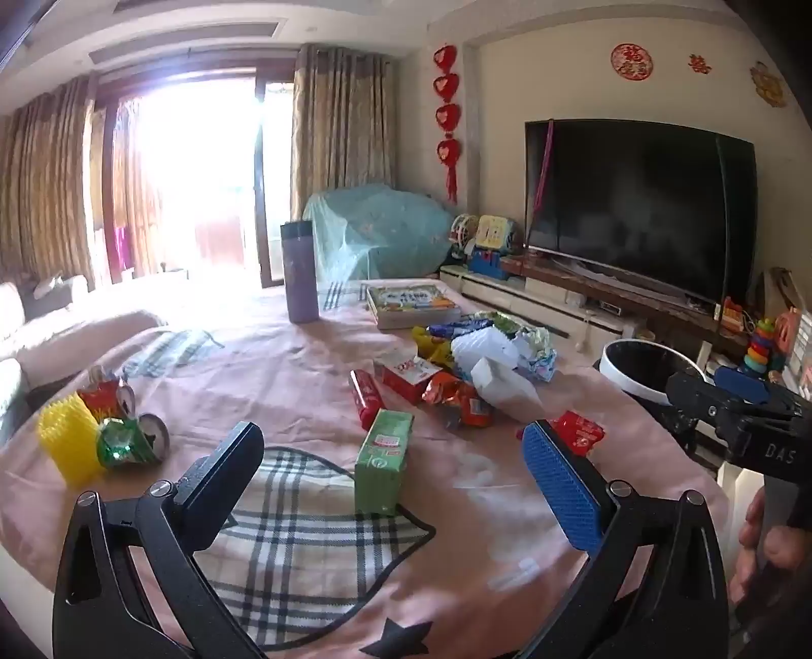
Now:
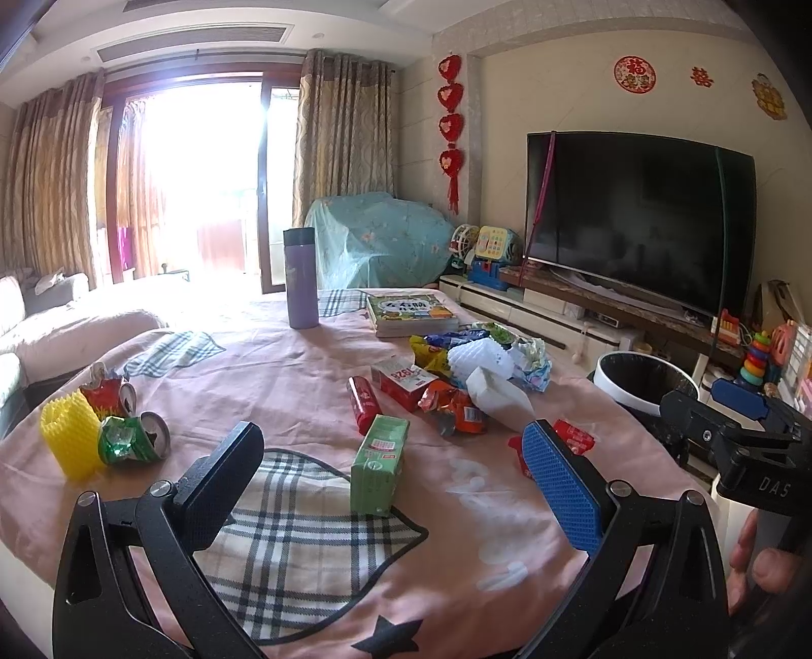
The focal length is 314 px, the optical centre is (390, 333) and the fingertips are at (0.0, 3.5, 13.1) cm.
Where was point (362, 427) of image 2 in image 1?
[365, 422]
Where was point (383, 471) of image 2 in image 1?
[387, 469]
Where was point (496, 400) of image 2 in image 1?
[501, 391]
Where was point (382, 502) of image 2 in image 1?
[388, 500]
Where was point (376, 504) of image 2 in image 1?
[382, 502]
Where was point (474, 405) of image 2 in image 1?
[479, 397]
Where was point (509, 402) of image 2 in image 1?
[515, 393]
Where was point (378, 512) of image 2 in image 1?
[384, 511]
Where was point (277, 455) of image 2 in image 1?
[279, 454]
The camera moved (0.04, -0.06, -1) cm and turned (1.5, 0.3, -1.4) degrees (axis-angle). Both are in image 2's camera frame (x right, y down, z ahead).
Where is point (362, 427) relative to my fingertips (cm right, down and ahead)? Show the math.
Same point in image 1: (365, 422)
Lens distortion: small
Without the rotation = (365, 422) rotated by (-1.5, -0.3, 1.4) degrees = (361, 430)
Shift in y = 430 - 427 = 3 px, too small to triangulate
Estimated depth: about 30.7 cm
Right of the camera: about -2.9 cm
Down from the camera: about 9.5 cm
Offset = (right, down, depth) - fingertips = (-2.9, 9.5, 30.7) - (0.0, 3.5, 13.1) = (-2.9, 6.0, 17.6) cm
If I closed now, would that point be between the fingertips? no
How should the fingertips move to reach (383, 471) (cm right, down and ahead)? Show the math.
Same point in image 1: (387, 469)
Lens distortion: small
Without the rotation = (387, 469) rotated by (-1.5, -0.3, 1.4) degrees = (382, 479)
Shift in y = 479 - 471 = 8 px, too small to triangulate
Estimated depth: about 20.3 cm
Right of the camera: about -0.5 cm
Down from the camera: about 9.6 cm
Offset = (right, down, depth) - fingertips = (-0.5, 9.6, 20.3) - (0.0, 3.5, 13.1) = (-0.5, 6.1, 7.2) cm
If I closed now, would that point be between the fingertips? no
